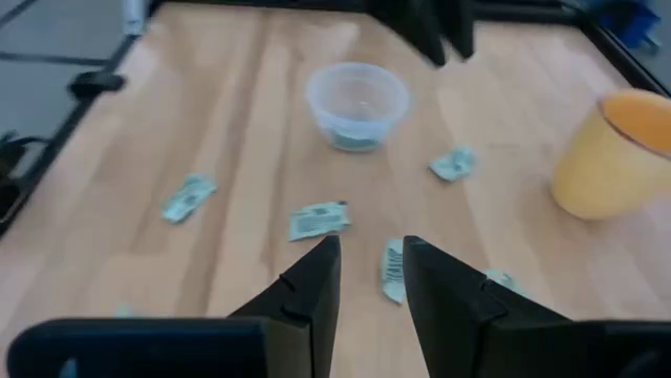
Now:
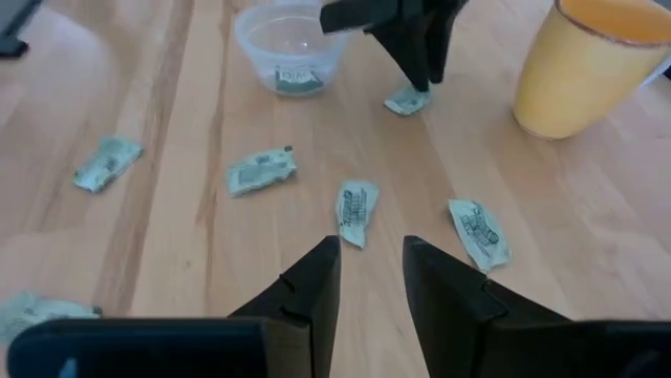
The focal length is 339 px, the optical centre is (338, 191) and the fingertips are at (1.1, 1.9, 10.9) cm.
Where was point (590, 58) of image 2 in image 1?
[624, 159]
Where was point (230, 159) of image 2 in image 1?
[290, 207]
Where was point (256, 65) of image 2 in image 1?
[318, 118]
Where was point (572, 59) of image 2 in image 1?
[607, 156]
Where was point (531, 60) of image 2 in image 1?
[571, 148]
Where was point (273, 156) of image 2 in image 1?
[328, 209]
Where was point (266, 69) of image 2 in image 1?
[329, 127]
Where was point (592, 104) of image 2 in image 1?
[625, 197]
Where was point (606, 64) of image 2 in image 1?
[640, 167]
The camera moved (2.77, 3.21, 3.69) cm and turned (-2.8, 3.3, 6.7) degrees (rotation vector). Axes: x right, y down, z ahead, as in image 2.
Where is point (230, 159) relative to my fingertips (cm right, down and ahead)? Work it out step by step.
Same point in image 1: (290, 207)
Lens distortion: small
Corrected for the turn = (290, 207) rotated by (2.8, -3.3, -6.7) degrees = (271, 197)
Parallax in x = 271 - 230 = 41 px
Pixels from centre = 271 - 338 = -67 px
Depth = (focal length * move right - pixels from centre * move ahead) / parallax = (339 * 2.77 - (-67) * 3.69) / 41 = (939.03 - (-247.23)) / 41 = 1186.26 / 41 = 28.9 cm
Right of the camera = (x - centre x) * depth / focal length = (230 - 338) * 28.9 / 339 = -9.2 cm
Down from the camera = (y - centre y) * depth / focal length = (159 - 191) * 28.9 / 339 = -2.7 cm
Offset = (right, down, depth) - fingertips = (-9.2, -2.7, 28.9) - (1.1, 1.9, 10.9) = (-10.3, -4.6, 18.0) cm
Between the fingers? no
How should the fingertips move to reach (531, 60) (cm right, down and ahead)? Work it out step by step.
Same point in image 1: (571, 148)
Lens distortion: small
Corrected for the turn = (571, 148) rotated by (2.8, -3.3, -6.7) degrees = (538, 108)
Parallax in y = 108 - 60 = 48 px
Pixels from centre = 108 - 191 = -83 px
Depth = (focal length * move down - pixels from centre * move ahead) / parallax = (339 * 3.21 - (-83) * 3.69) / 48 = (1088.19 - (-306.27)) / 48 = 1394.46 / 48 = 29.1 cm
Right of the camera ≈ 16.7 cm
Down from the camera ≈ -11.4 cm
Offset = (right, down, depth) - fingertips = (16.7, -11.4, 29.1) - (1.1, 1.9, 10.9) = (15.6, -13.3, 18.2) cm
Between the fingers? no
